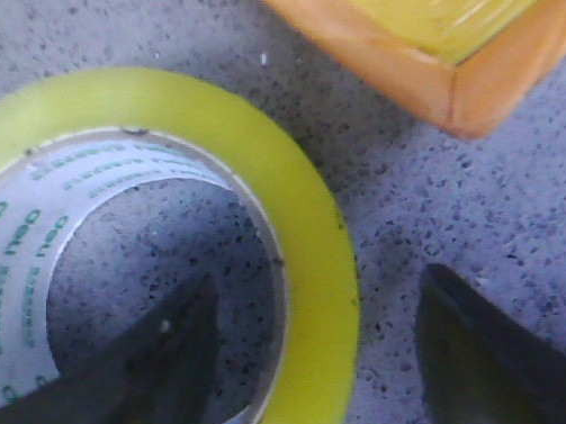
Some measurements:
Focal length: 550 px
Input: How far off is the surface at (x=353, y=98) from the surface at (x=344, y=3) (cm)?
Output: approximately 6.2 centimeters
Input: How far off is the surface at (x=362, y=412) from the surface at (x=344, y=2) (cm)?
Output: approximately 10.9 centimeters
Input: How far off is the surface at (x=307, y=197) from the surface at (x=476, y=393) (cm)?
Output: approximately 5.2 centimeters
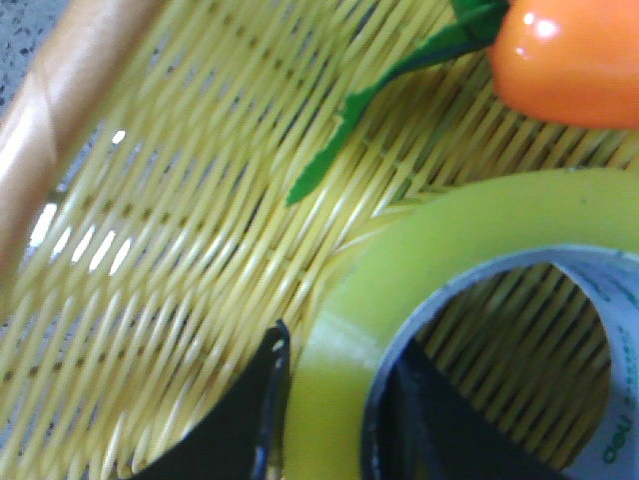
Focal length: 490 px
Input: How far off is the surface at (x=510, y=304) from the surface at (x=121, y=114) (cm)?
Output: approximately 11.7 centimeters
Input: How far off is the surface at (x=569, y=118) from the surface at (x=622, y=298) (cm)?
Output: approximately 4.6 centimeters
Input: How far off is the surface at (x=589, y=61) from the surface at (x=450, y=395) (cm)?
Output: approximately 7.7 centimeters
